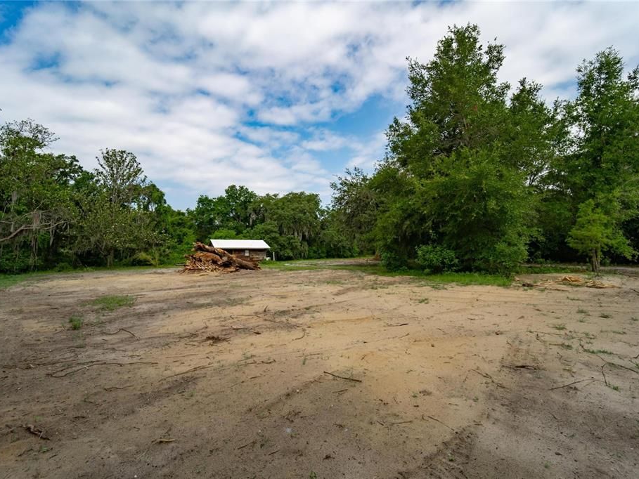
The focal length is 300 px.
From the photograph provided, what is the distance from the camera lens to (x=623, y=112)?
1633 cm

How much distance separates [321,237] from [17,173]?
4082 cm

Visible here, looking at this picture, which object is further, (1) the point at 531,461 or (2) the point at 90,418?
(2) the point at 90,418

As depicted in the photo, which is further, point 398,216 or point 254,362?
point 398,216

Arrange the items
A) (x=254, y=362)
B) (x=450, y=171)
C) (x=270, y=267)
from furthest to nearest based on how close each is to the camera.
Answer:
(x=270, y=267), (x=450, y=171), (x=254, y=362)

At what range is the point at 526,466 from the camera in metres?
2.26

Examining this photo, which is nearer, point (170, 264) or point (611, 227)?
point (611, 227)

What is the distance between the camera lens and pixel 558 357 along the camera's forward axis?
435 cm

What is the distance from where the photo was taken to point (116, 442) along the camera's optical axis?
8.48 feet

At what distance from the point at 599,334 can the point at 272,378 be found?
5647 millimetres

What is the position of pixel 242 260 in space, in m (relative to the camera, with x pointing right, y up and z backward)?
(-6.02, -1.70, -23.98)

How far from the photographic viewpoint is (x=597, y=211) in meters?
16.1

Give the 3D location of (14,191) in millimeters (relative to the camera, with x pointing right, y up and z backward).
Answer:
(-14062, 2212, -14067)

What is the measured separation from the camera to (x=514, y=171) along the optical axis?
16566 millimetres

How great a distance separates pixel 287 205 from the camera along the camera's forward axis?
164ft

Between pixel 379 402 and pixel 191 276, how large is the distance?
61.3ft

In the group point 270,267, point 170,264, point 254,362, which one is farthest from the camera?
point 170,264

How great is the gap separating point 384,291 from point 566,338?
598cm

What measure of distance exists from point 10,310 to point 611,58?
28839mm

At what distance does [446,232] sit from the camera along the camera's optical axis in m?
16.5

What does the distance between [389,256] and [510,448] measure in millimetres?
17275

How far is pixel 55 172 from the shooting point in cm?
2591

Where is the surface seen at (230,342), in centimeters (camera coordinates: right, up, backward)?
(-155, -180, -531)
